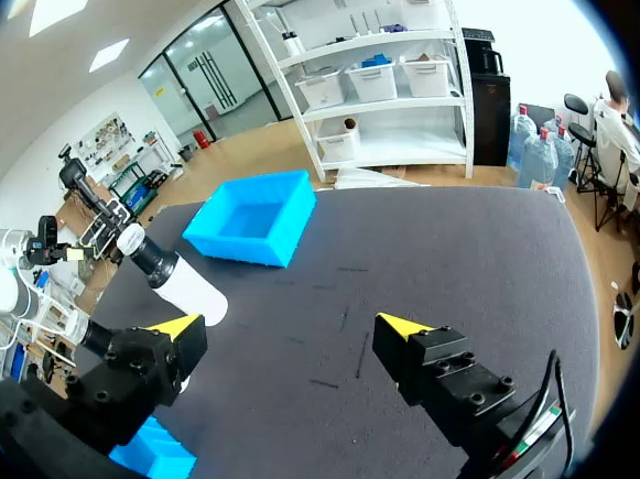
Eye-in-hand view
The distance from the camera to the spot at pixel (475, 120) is 110 cm.
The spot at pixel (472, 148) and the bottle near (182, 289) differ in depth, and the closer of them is the bottle near (182, 289).
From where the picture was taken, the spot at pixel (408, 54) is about 115 cm away.
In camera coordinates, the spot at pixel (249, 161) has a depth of 271 cm.
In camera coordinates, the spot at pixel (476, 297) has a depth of 24 cm.
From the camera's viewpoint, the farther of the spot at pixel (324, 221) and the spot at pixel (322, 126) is the spot at pixel (322, 126).
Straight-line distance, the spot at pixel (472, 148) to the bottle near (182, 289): 161 cm.
